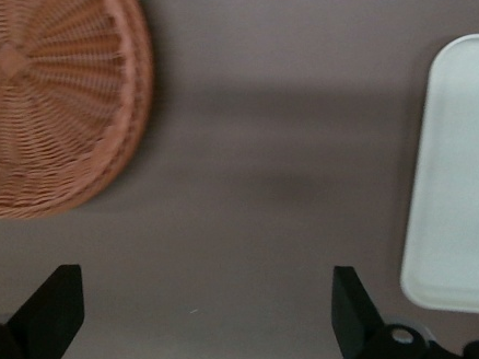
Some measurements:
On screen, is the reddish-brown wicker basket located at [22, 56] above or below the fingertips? Above.
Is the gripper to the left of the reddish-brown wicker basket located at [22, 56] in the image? No.
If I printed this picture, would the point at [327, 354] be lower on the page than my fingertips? Yes.
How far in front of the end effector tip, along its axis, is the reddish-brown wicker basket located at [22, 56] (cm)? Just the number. 25.7
